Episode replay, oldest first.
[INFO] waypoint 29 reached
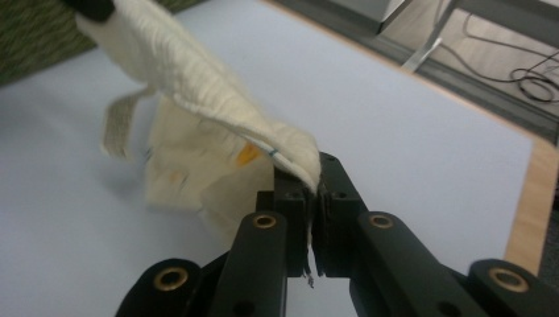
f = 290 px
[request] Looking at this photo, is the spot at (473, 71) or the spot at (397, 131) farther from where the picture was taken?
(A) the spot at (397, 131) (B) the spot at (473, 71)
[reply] B
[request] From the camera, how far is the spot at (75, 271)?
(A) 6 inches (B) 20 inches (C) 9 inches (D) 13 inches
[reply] C
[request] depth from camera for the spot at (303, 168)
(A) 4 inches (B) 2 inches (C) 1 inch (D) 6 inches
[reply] A
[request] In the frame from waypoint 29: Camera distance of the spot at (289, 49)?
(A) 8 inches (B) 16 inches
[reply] B
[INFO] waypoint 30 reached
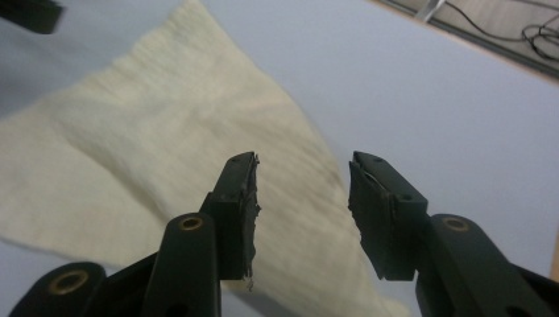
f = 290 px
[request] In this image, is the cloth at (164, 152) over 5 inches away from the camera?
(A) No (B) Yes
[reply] B
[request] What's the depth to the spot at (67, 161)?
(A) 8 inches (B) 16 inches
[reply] A
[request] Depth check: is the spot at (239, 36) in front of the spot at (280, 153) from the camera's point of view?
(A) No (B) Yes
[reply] A
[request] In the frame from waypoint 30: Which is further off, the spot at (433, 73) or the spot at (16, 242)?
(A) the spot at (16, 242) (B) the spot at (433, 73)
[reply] B
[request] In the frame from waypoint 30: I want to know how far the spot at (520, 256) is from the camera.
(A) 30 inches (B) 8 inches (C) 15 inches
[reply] B
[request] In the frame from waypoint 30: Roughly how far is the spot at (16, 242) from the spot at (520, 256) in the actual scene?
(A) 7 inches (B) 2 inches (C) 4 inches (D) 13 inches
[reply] D
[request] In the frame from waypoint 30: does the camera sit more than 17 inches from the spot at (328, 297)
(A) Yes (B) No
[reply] B
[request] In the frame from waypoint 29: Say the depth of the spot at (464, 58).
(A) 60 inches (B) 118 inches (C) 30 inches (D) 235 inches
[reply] A
